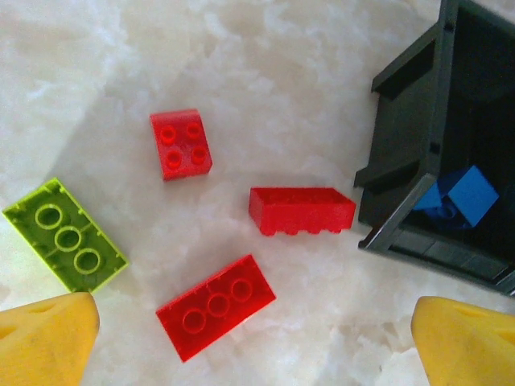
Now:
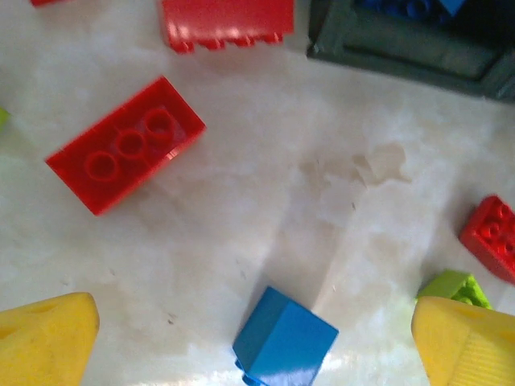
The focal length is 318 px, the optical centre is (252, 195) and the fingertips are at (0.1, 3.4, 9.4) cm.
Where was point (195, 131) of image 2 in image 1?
[267, 300]
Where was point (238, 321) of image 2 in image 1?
out of view
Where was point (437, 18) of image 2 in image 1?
[461, 224]
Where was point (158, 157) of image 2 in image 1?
[236, 317]
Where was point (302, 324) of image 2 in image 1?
out of view
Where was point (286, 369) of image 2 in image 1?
out of view
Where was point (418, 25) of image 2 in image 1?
[447, 239]
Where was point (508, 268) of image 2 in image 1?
out of view
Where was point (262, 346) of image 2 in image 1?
out of view
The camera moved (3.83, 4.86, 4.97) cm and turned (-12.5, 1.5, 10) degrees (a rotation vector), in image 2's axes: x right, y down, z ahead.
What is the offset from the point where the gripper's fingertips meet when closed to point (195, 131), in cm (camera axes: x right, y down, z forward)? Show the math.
Same point in image 1: (267, 300)
Lens distortion: small
With the camera's turn undone = (267, 300) rotated by (12.5, -1.5, -10) degrees = (269, 224)
Shift in y = 224 - 131 = 93 px
Pixels from centre = 224 - 195 = 29 px
Depth = (focal length · move down - pixels from centre · move ahead) / shift = (318 · 4.86 - 29 · 4.97) / 93 = (1545.48 - 144.13) / 93 = 1401.35 / 93 = 15.1 cm
Right of the camera = (x - centre x) · depth / focal length = (195 - 252) · 15.1 / 318 = -2.7 cm
Down from the camera = (y - centre y) · depth / focal length = (131 - 195) · 15.1 / 318 = -3.0 cm
Offset = (right, down, depth) - fingertips = (-2.7, -3.0, 15.1) - (0.1, 3.4, 9.4) = (-2.8, -6.4, 5.7) cm
Between the fingers? no
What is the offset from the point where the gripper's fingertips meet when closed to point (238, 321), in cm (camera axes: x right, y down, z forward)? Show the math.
Same point in image 1: out of view, so can't triangulate
Depth by eye ≈ 17.1 cm
Right of the camera = (x - centre x) · depth / focal length = (238 - 252) · 17.1 / 318 = -0.8 cm
Down from the camera = (y - centre y) · depth / focal length = (321 - 195) · 17.1 / 318 = 6.8 cm
Offset = (right, down, depth) - fingertips = (-0.8, 6.8, 17.1) - (0.1, 3.4, 9.4) = (-0.9, 3.4, 7.7) cm
Between the fingers? no
